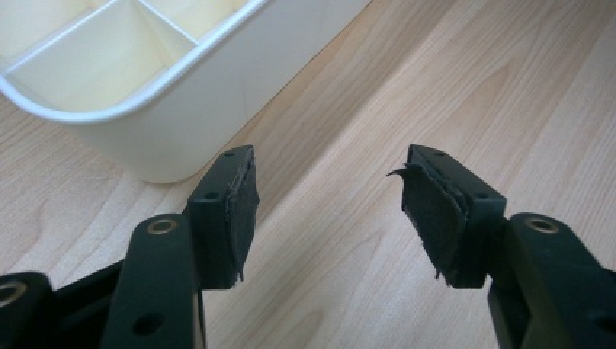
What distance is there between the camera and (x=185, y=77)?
94 millimetres

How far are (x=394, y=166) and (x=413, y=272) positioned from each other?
56 mm

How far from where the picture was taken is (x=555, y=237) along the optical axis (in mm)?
66

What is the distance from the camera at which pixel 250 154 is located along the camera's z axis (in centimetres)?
10.0

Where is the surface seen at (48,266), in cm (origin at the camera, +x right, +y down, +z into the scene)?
(-11.5, 4.1, 13.9)

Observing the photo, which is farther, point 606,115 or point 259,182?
point 606,115

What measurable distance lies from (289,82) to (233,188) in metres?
0.12

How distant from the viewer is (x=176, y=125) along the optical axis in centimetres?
10.8

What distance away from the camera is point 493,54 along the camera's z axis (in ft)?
0.68

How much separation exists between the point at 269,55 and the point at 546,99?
0.18m

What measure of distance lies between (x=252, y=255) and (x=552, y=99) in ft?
0.68

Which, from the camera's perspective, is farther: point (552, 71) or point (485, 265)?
point (552, 71)

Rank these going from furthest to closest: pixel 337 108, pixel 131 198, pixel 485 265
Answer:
pixel 337 108 → pixel 131 198 → pixel 485 265

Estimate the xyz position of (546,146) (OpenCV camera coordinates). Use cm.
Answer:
(14.3, -1.6, 18.5)

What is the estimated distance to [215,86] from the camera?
0.11 metres

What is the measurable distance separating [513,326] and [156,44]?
176 millimetres

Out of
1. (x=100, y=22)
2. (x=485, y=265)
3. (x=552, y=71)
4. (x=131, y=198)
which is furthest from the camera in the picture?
(x=552, y=71)

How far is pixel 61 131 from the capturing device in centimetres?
16.1

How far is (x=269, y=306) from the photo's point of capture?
142 mm

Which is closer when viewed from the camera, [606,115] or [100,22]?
[100,22]

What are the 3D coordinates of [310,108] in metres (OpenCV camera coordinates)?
(0.002, -0.037, 0.179)

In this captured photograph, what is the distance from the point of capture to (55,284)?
0.449ft

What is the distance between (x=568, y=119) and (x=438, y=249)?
17.6 centimetres
